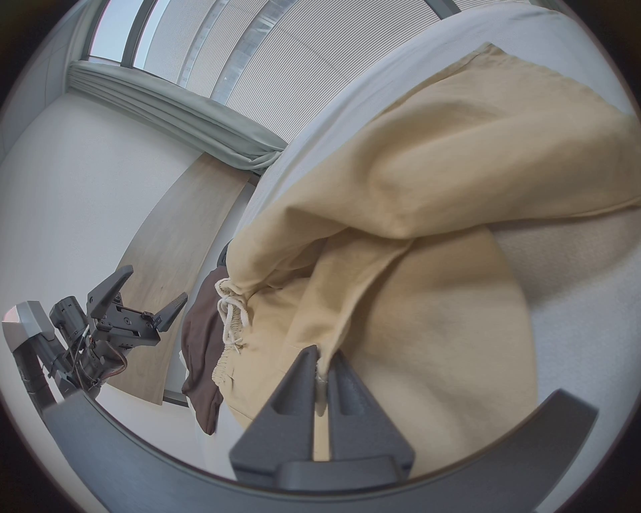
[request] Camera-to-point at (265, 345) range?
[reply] The camera is separated from the point at (265, 345) by 16.4 centimeters.
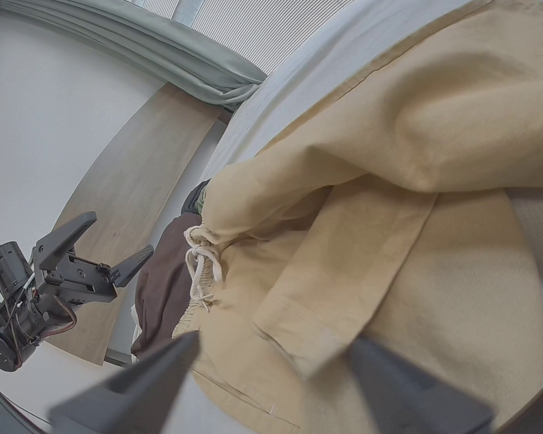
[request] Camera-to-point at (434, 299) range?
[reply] The camera is separated from the point at (434, 299) by 6.1 centimeters.
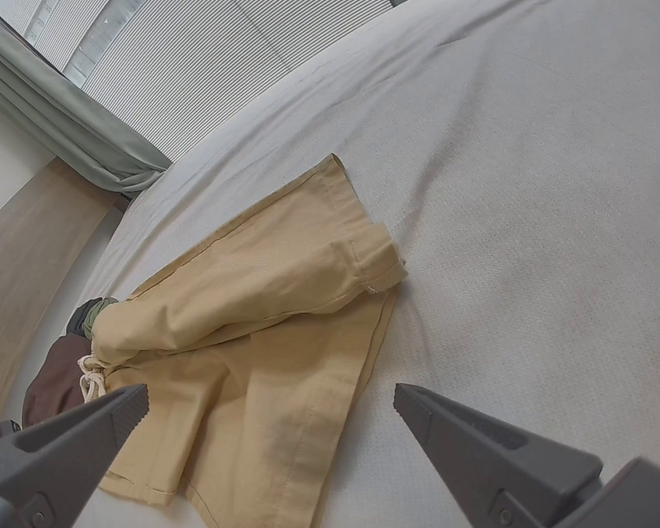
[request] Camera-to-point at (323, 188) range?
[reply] The camera is separated from the point at (323, 188) by 28.0 centimeters.
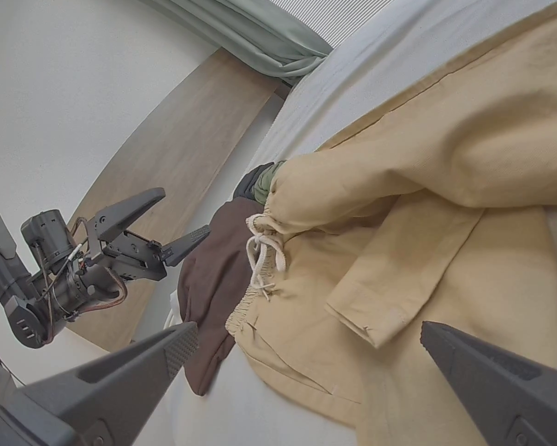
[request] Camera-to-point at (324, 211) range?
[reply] The camera is separated from the point at (324, 211) by 15.8 centimeters.
